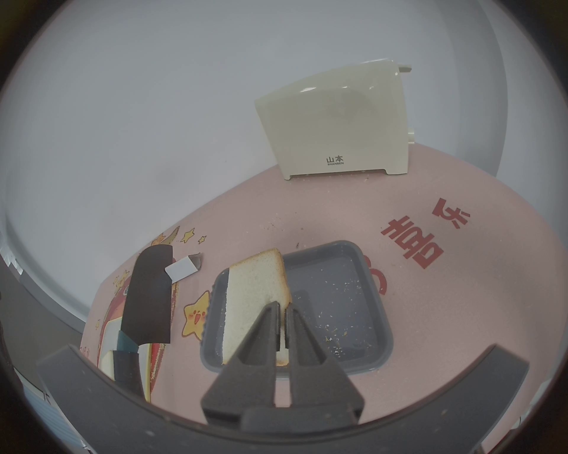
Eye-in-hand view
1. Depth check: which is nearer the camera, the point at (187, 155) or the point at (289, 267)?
the point at (289, 267)
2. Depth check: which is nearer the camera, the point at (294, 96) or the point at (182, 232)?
the point at (294, 96)
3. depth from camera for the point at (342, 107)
around 15.7 centimetres
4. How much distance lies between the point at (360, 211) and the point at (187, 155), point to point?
around 36.5 centimetres
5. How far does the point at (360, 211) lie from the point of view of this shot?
around 17.4 centimetres
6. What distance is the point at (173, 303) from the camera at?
around 17.2 centimetres
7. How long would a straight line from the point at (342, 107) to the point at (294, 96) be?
around 6.6 centimetres
